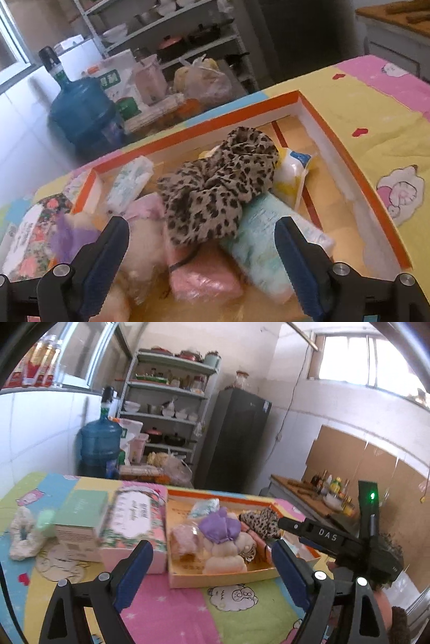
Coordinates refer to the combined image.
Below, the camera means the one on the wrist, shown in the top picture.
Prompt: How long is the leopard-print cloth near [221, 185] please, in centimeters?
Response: Roughly 10.1 cm.

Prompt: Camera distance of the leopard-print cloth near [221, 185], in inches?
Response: Roughly 6.4 in.

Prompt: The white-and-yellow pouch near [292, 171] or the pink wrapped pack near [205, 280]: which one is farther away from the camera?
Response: The white-and-yellow pouch.

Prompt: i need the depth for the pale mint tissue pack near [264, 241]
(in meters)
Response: Roughly 0.143 m.

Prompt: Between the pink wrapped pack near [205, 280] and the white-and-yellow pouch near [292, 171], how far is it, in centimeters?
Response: Roughly 10.2 cm.

